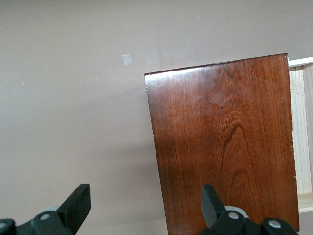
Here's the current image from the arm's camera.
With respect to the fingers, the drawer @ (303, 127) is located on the right.
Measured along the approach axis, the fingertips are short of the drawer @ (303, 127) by 0.269 m.
